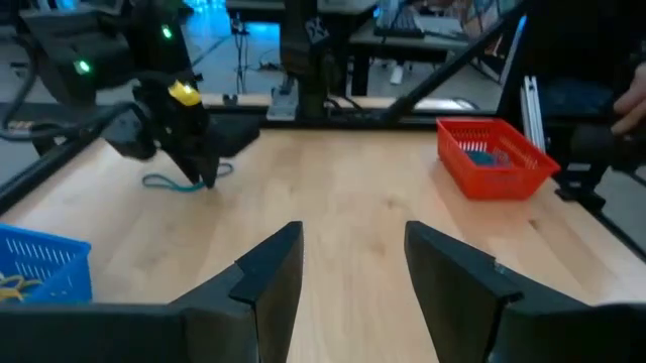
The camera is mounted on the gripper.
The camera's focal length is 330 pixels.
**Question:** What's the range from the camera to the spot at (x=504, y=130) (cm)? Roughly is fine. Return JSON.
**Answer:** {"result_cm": 50}

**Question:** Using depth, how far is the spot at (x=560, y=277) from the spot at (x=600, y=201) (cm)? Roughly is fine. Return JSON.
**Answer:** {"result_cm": 19}

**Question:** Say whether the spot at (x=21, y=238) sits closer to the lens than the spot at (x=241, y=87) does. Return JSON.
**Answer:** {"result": true}

